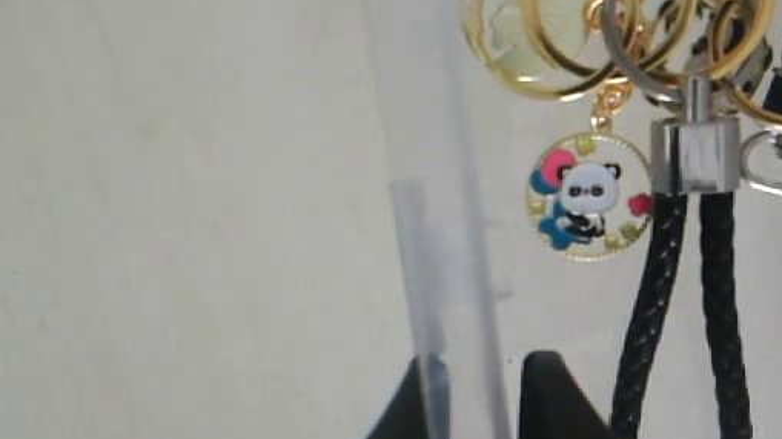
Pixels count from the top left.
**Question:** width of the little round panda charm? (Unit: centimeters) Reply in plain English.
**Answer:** The width of the little round panda charm is 2.3 cm.

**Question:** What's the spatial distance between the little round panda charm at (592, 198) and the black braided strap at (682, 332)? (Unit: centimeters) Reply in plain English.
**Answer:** In the real scene, the little round panda charm and the black braided strap are separated by 11.4 cm, point to point.

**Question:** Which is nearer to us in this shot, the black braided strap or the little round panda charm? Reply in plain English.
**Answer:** Between the black braided strap and the little round panda charm, the one that comes first in depth is the little round panda charm.

